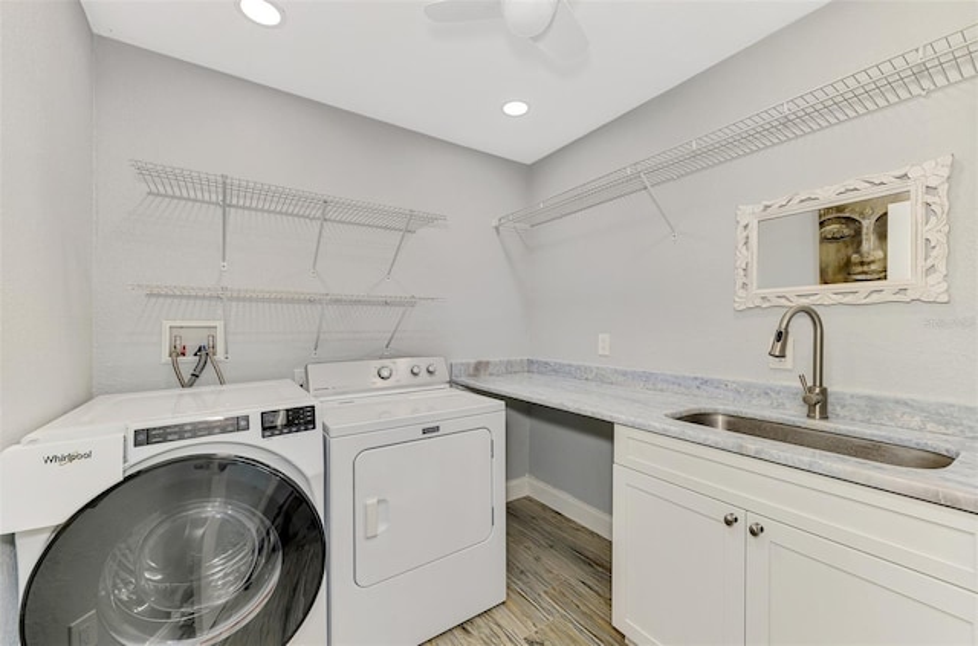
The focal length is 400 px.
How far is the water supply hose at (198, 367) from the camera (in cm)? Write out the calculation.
Edge pixels: (205, 344), (192, 386)
Physical size: about 19.8 cm
Size in pixels = sqrt((205 - 192)^2 + (386 - 344)^2) = 44 px
Distance = focal length * physical size / size in pixels = 400 * 19.8 / 44 = 180.0 cm
